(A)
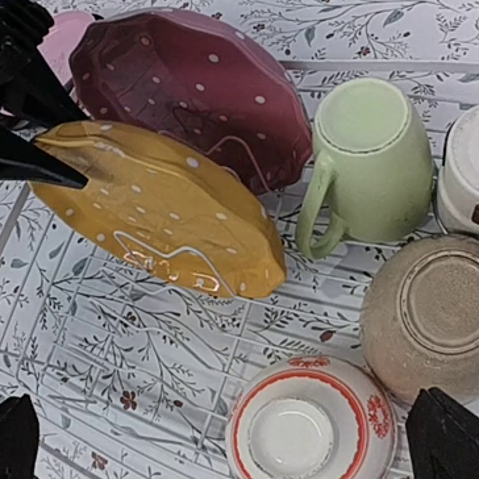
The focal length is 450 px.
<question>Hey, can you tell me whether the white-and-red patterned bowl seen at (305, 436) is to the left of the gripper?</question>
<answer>no</answer>
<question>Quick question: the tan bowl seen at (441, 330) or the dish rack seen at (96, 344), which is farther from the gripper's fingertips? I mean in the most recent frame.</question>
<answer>dish rack</answer>
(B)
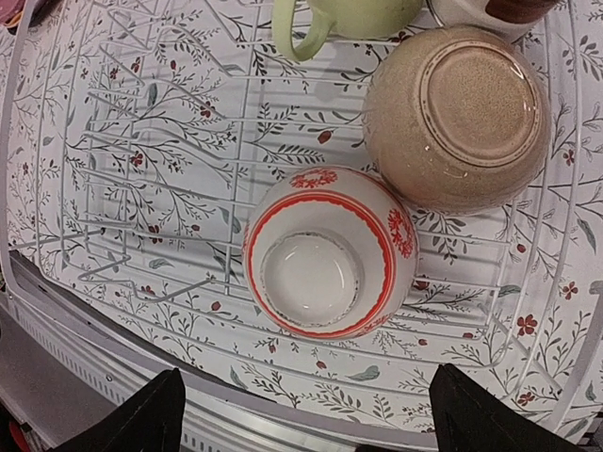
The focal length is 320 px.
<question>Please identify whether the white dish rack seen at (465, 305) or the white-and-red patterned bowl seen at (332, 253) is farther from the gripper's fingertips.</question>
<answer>white dish rack</answer>
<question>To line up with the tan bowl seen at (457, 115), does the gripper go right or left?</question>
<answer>right</answer>
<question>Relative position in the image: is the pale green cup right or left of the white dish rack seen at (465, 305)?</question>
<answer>left</answer>
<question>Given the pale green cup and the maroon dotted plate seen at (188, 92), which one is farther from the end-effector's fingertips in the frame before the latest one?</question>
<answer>maroon dotted plate</answer>
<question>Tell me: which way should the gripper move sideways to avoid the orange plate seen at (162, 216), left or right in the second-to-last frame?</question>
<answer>right</answer>
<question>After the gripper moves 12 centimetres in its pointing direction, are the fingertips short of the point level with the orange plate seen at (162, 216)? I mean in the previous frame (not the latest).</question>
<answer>yes</answer>
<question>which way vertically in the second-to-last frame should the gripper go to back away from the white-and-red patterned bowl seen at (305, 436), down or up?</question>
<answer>up</answer>
